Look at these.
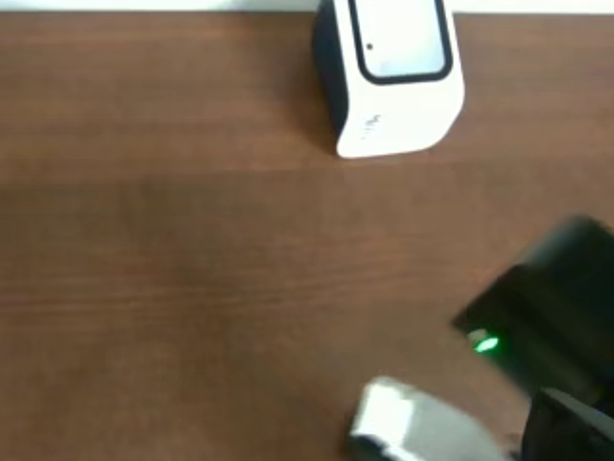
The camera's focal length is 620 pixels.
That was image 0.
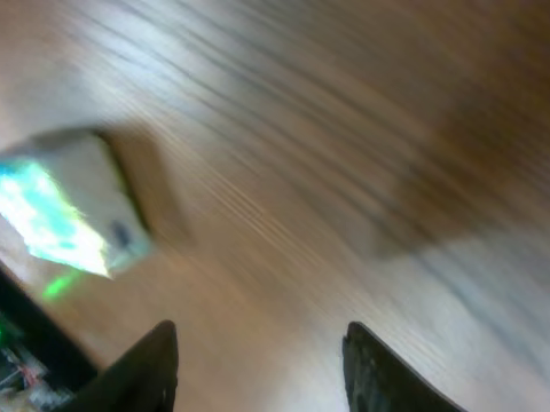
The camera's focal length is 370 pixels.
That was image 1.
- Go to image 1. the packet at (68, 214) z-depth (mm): 140
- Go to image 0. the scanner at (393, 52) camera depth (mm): 450
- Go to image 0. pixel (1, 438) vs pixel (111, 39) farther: pixel (111, 39)
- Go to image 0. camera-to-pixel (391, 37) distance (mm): 452
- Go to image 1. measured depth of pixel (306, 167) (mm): 102
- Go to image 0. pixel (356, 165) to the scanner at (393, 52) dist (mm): 89
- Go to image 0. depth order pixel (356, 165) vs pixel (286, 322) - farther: pixel (356, 165)
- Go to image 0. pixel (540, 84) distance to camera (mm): 579
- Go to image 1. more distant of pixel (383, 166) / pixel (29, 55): pixel (29, 55)
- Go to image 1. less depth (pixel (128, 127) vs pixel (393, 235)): pixel (393, 235)
